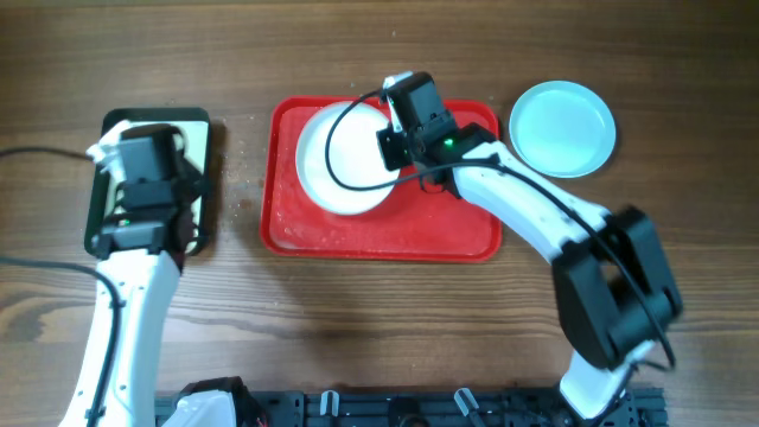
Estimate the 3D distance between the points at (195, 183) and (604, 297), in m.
0.505
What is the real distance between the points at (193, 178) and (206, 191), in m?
0.024
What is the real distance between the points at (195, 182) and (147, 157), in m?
0.146
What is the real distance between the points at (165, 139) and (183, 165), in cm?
3.7
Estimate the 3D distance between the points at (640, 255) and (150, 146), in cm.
48.0
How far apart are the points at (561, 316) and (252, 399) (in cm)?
43.7
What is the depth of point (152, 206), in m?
0.575
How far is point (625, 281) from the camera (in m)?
0.494
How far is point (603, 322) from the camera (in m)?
0.469
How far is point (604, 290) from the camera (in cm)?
46.5
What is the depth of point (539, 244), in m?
0.521
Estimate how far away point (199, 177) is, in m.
0.702
